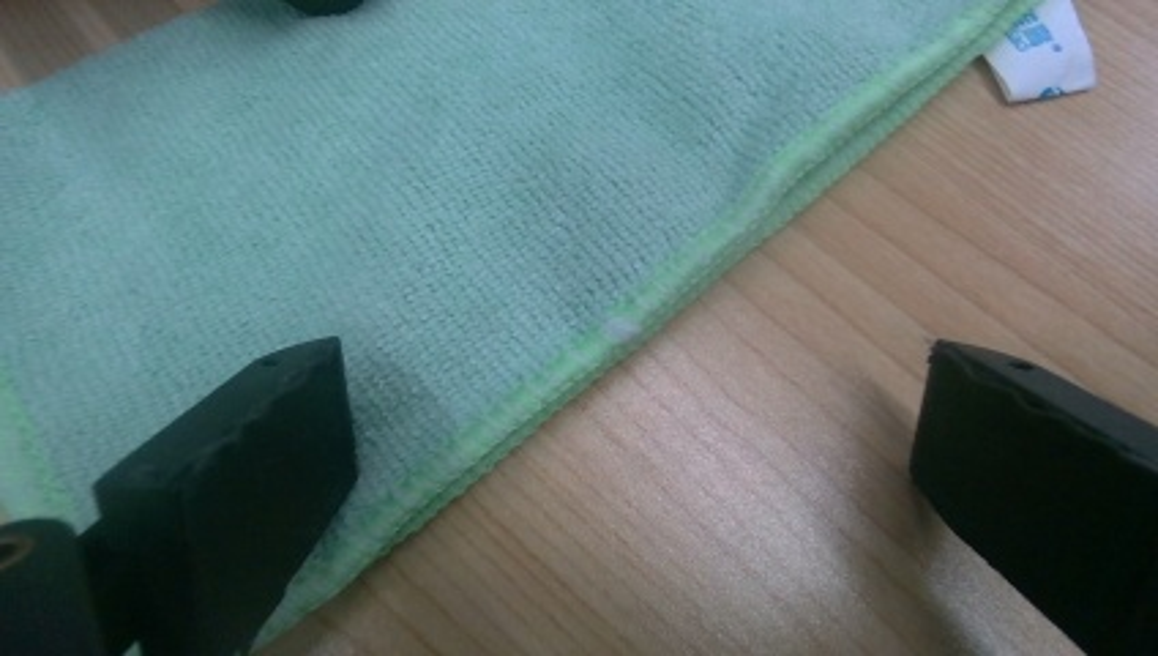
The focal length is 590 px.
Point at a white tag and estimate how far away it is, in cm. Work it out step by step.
Pixel: (1041, 56)
Edge pixels: (994, 74), (1085, 37)
Apparent size = sqrt((1085 - 994)^2 + (74 - 37)^2) = 98 px
Actual size ≈ 2.2 cm
Distance from the camera = focal length * actual size / apparent size = 590 * 2.2 / 98 = 13.2 cm
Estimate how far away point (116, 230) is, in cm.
11.5
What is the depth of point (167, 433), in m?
0.06
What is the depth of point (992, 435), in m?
0.07
